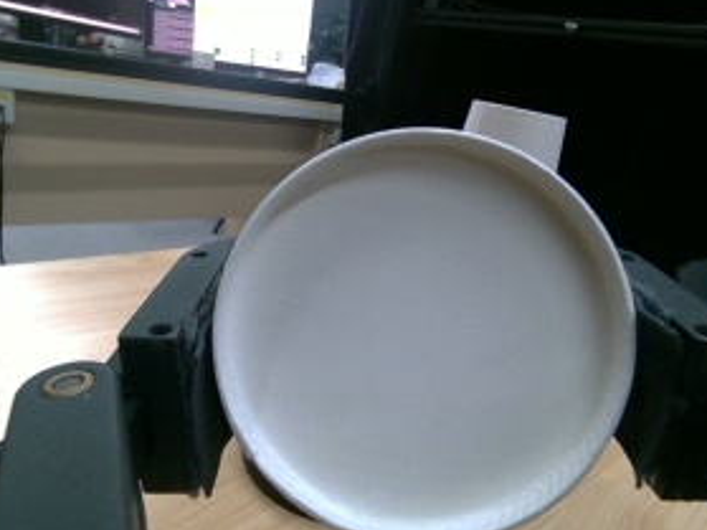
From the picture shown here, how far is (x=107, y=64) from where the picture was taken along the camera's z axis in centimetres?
110.7

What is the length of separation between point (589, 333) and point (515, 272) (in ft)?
0.048

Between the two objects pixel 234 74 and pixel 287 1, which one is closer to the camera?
pixel 234 74

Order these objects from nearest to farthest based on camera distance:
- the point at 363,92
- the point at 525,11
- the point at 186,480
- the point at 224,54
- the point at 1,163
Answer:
the point at 186,480
the point at 525,11
the point at 1,163
the point at 363,92
the point at 224,54

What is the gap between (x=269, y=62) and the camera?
212.4 centimetres

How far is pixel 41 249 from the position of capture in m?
1.637

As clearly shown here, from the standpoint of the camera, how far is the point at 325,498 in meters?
0.081

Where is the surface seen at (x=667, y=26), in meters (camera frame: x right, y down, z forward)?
(0.581, -0.441, 1.016)

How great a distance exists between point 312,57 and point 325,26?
0.409ft

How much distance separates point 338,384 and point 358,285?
1.6 cm

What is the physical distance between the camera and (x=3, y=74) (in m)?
1.294

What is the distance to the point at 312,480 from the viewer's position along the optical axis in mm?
82

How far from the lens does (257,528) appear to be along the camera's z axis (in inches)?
9.79

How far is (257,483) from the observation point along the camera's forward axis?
274 millimetres

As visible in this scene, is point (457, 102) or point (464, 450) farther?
point (457, 102)

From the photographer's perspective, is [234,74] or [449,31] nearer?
[234,74]

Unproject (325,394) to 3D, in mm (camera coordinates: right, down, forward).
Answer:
(-4, 20, 85)

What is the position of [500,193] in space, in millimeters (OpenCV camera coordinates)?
(24, -11, 89)

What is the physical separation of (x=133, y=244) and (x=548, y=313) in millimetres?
2325

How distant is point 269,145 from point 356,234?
1859 millimetres

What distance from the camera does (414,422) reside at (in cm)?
8.5

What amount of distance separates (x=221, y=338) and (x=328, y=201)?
2.7 centimetres

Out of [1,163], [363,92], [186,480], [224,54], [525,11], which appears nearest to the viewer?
[186,480]
